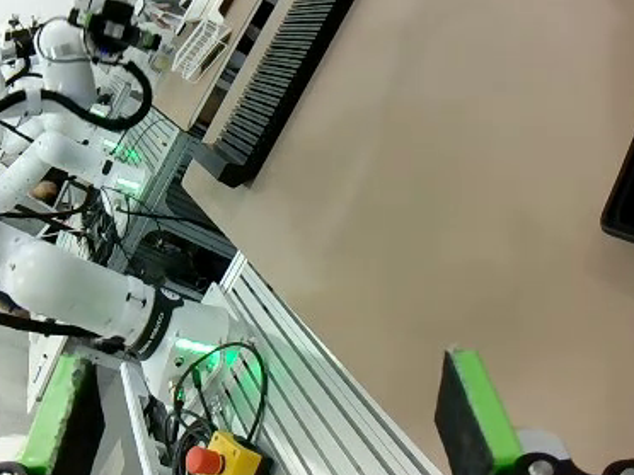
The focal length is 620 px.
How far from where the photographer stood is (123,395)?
1.166 m

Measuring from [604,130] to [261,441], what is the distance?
0.650 m

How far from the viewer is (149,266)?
2359 millimetres

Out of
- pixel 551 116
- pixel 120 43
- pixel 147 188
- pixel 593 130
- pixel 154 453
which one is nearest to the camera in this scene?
pixel 593 130

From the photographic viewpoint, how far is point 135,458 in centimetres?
101.1

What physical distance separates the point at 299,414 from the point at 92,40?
67.3 cm

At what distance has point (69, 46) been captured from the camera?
0.971 meters

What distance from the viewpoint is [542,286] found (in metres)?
0.393

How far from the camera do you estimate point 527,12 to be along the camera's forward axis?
51.0cm

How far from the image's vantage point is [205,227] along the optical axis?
2.116m

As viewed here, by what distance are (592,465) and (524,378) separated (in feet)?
0.265

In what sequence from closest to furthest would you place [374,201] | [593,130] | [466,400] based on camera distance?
[466,400] → [593,130] → [374,201]

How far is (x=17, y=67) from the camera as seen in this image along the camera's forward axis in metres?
1.735

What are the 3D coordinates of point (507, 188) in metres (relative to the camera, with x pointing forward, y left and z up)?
(0.457, -0.147, 0.036)

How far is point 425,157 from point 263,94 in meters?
0.425

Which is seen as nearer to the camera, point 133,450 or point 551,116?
point 551,116

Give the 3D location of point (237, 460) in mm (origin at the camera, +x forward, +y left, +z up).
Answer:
(782, 100, -300)

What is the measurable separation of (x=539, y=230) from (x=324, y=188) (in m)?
0.318

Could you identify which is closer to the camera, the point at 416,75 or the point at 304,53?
the point at 416,75

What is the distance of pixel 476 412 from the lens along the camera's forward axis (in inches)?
4.47

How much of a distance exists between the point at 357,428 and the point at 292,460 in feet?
0.404

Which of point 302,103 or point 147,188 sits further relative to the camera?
point 147,188

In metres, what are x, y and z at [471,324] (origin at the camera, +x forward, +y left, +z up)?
(0.434, -0.112, -0.064)
